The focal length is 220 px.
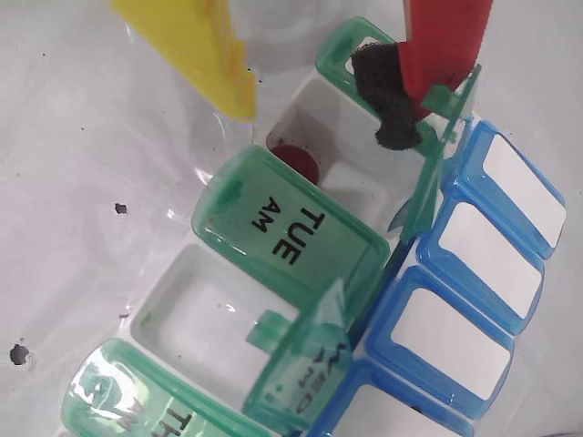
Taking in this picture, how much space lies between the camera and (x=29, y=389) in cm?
10.3

